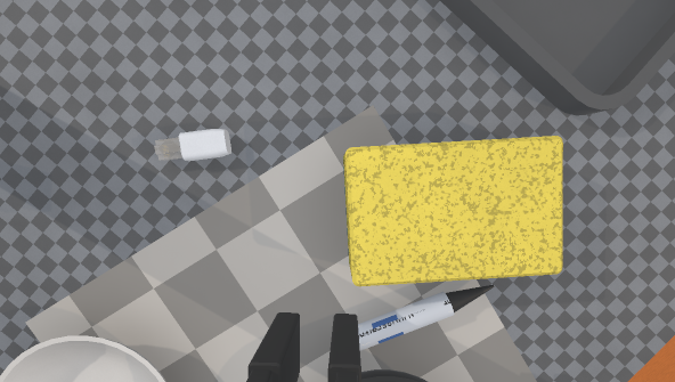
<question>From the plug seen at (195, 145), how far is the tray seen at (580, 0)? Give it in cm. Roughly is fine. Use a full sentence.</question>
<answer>Going straight from the plug seen at (195, 145) to the tray seen at (580, 0) covers 25 cm.</answer>
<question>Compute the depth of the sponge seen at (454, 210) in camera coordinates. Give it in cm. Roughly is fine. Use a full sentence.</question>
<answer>Relative to the camera, the sponge seen at (454, 210) sits at a depth of 17 cm.</answer>
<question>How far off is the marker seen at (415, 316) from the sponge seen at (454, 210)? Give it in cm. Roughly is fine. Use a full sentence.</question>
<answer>Taking depth into account, the sponge seen at (454, 210) and the marker seen at (415, 316) are 7 cm apart.</answer>
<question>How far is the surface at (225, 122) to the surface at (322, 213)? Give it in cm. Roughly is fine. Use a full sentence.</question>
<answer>Between the surface at (225, 122) and the surface at (322, 213), the distance is 8 cm.</answer>
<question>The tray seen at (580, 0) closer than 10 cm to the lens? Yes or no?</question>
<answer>no</answer>
